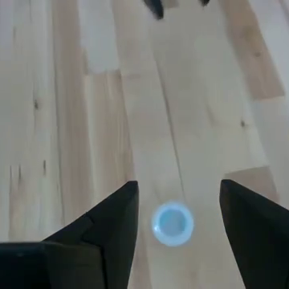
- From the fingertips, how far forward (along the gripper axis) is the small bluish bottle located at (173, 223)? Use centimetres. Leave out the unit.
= 6
